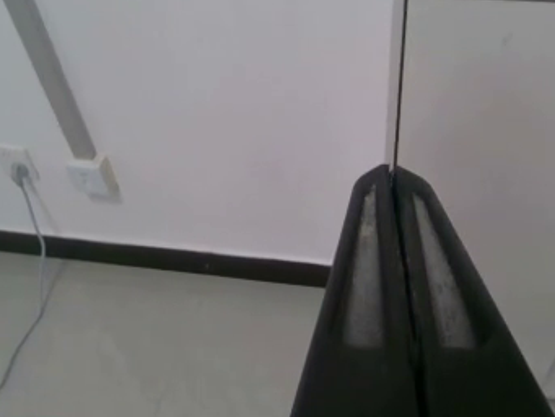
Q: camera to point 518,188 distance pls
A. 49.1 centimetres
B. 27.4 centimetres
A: A.
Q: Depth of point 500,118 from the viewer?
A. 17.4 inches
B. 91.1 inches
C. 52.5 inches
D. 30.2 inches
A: A.
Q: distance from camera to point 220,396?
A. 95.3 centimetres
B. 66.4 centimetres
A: A.
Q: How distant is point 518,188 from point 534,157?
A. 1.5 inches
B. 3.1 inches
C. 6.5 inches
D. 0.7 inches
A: A.
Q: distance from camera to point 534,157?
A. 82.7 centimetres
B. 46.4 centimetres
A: B.
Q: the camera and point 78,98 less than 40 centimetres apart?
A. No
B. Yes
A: A.
